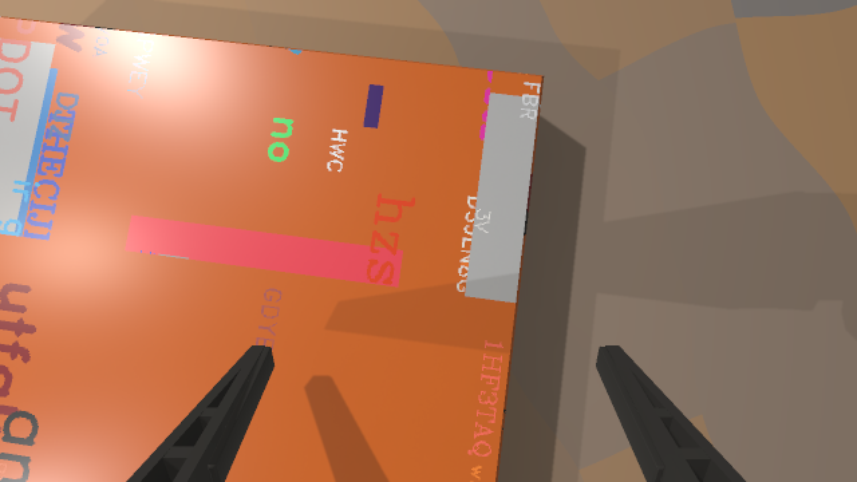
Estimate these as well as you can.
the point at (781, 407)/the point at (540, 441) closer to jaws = point at (540, 441)
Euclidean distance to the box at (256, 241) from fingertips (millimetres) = 64
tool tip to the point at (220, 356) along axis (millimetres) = 12
